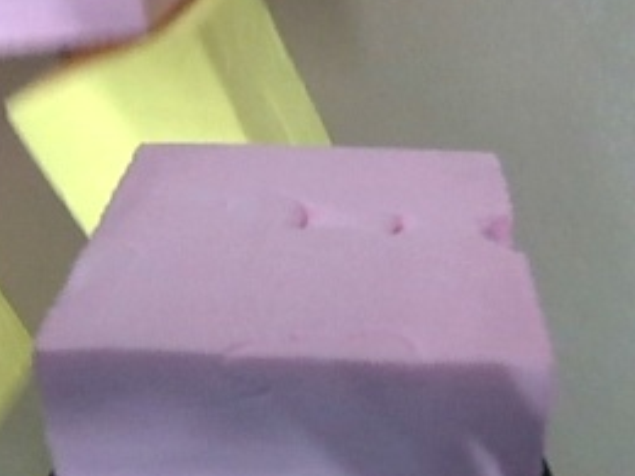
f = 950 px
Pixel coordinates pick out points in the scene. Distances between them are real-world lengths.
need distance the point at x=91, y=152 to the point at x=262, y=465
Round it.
15 cm
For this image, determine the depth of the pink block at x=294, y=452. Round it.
12 cm
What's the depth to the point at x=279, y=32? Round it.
29 cm
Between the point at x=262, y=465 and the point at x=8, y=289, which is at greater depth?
The point at x=8, y=289
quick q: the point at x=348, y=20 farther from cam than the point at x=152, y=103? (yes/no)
Yes
